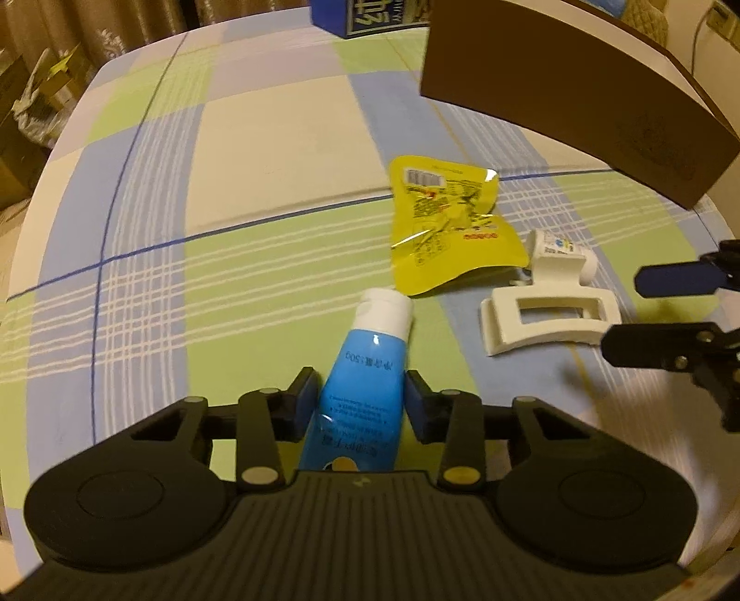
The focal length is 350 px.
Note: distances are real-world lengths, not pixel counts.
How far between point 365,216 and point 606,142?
0.828ft

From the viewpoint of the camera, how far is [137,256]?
0.659 feet

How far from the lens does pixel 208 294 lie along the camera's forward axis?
19.1 cm

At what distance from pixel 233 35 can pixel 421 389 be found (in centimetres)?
51.0

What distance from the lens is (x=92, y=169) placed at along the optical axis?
240mm

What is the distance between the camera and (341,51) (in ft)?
1.081

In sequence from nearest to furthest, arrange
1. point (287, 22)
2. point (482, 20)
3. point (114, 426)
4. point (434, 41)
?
point (114, 426) < point (482, 20) < point (434, 41) < point (287, 22)

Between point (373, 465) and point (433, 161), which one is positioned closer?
point (373, 465)

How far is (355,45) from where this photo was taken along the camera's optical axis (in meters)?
0.339

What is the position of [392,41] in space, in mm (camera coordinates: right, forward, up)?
(39, 349, 319)

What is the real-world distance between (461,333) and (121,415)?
20.1 cm

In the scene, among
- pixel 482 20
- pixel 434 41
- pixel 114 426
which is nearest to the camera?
pixel 114 426

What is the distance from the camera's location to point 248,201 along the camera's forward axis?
0.222 meters

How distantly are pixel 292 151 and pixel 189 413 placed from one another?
0.710 feet

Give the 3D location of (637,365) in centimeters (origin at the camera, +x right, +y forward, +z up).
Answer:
(11.5, 10.8, -3.0)

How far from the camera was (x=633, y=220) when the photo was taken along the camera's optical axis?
23.5 cm

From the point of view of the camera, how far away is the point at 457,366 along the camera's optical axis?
0.176m

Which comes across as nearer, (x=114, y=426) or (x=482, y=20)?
(x=114, y=426)

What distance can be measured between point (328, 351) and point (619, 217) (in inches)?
10.58

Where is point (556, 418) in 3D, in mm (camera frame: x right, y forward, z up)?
(54, 80, -34)

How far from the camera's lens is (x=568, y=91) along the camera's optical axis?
0.222 metres

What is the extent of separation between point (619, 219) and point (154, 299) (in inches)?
14.31

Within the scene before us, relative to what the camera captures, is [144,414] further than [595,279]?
No
